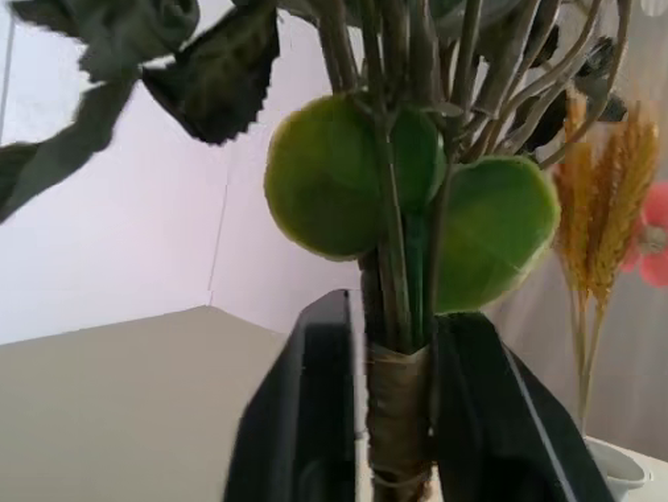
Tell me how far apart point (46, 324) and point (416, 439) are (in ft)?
2.18

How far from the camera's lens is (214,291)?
93.9 centimetres

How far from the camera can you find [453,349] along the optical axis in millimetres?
79

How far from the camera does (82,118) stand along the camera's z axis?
0.10m

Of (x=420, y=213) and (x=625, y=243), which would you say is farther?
(x=625, y=243)

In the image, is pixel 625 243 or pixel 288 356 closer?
pixel 288 356

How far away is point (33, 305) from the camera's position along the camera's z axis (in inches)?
24.08

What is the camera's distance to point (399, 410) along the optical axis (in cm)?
8.4

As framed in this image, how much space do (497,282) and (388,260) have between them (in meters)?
0.02

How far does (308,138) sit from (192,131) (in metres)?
0.03

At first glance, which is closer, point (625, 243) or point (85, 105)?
point (85, 105)

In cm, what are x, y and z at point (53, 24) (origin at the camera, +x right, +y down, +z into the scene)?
(-4.8, -3.9, 9.0)

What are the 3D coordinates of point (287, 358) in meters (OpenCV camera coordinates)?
(-0.007, 0.016, 0.078)

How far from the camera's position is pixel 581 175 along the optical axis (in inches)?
9.20

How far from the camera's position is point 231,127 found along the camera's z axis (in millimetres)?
97

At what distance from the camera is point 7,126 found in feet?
1.75

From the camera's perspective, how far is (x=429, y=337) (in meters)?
0.08

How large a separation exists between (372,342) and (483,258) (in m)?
0.02

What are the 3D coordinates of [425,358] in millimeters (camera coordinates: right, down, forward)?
(15, 17, 84)

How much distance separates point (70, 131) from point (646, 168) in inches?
8.94
